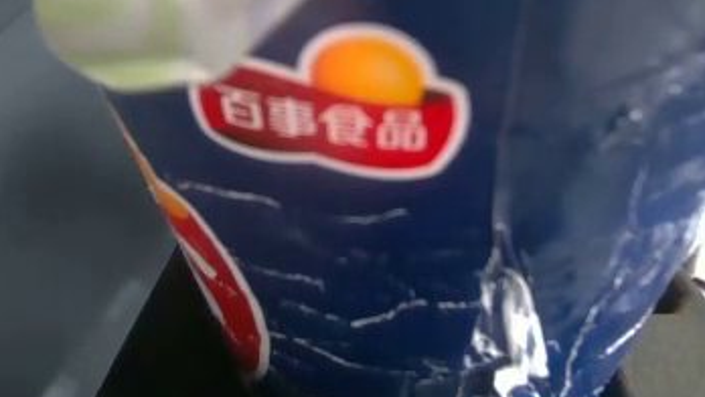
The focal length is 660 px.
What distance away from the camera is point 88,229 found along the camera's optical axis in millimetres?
303

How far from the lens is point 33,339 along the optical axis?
0.909 ft

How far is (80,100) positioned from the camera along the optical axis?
0.340 m

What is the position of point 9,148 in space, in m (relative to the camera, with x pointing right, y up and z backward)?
(-0.167, 0.024, -0.322)

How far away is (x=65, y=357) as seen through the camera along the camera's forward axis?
274 millimetres

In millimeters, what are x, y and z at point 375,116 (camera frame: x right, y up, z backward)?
(1, 5, -40)

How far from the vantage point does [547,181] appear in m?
0.042

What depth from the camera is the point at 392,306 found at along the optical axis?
52 mm

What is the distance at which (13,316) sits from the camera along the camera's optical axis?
28.2 cm

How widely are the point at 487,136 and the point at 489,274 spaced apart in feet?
0.041

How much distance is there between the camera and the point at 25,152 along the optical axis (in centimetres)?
32.2

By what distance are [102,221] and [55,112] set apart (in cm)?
7.1

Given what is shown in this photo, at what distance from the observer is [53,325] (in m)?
0.280

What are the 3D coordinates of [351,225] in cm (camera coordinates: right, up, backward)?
(0.0, -0.2, -4.5)

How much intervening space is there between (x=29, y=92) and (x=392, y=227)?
0.345 meters

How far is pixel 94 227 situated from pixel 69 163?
0.039 meters
